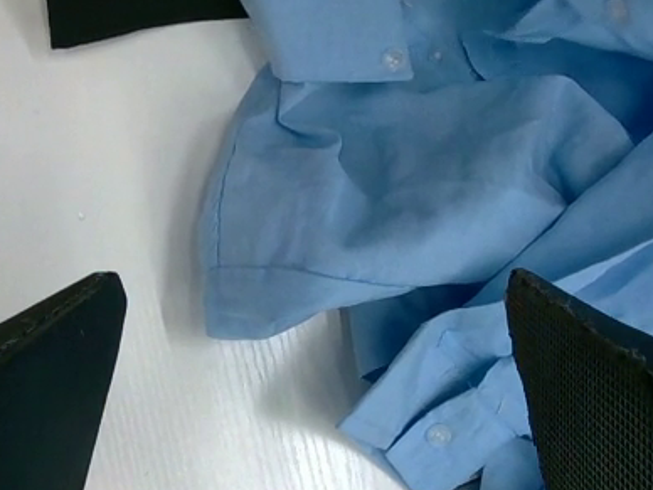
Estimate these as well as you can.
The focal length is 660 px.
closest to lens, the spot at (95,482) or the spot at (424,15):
the spot at (95,482)
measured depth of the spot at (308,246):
26 cm
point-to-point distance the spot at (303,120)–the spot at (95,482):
18 cm
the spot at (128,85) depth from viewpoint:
30 cm
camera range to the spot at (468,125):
32 cm
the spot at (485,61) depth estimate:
35 cm
